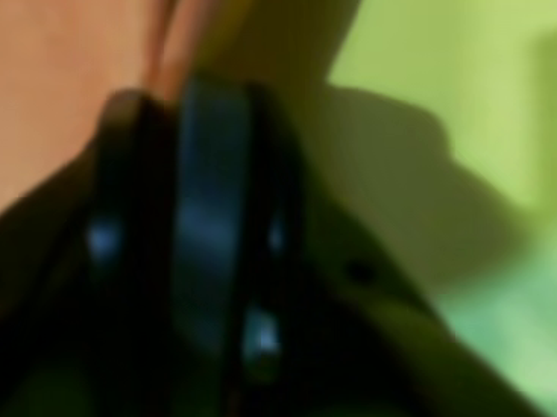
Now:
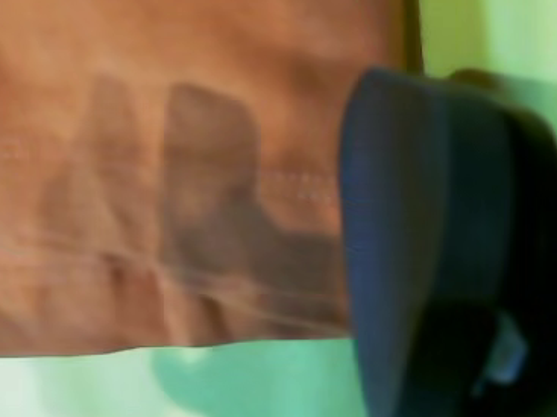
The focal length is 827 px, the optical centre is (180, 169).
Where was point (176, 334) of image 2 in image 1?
out of view
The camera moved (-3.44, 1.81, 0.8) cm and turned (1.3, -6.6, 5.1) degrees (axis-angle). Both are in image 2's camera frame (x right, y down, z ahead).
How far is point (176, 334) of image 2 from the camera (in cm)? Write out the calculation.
Same point in image 1: out of view, so can't triangulate
Depth by eye ≈ 18.1 cm
